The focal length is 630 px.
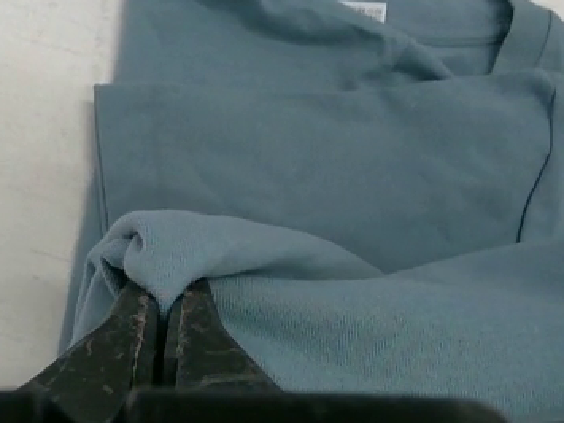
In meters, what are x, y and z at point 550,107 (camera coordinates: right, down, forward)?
(0.122, -0.048, 0.305)

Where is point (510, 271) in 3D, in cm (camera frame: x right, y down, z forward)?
(6.6, 1.8, 19.3)

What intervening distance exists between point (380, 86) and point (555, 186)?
0.090 meters

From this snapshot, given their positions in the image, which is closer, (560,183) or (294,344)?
(294,344)

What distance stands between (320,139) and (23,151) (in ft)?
0.427

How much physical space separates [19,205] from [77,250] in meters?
0.031

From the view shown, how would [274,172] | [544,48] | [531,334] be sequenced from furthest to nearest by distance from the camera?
[544,48] → [274,172] → [531,334]

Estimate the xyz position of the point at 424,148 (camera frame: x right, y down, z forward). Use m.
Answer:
(0.063, -0.028, 0.293)

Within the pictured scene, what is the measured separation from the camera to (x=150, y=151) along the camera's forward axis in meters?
0.263

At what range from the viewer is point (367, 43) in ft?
0.989

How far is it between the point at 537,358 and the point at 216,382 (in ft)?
0.410

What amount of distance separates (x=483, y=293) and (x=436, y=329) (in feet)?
0.079

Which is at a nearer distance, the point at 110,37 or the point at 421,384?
the point at 421,384

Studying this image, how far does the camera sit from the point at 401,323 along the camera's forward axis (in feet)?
0.550

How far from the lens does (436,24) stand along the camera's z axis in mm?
326

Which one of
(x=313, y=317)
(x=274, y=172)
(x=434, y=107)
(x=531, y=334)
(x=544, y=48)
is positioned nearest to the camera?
(x=313, y=317)

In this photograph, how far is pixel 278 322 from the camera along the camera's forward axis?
0.511ft

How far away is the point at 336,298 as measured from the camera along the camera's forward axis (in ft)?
0.529

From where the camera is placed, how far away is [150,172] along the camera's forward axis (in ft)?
0.852

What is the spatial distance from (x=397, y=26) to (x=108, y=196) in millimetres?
168

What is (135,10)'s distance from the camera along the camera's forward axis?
28.4 centimetres

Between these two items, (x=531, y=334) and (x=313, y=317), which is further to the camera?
(x=531, y=334)

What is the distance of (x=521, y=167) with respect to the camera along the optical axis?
297 millimetres
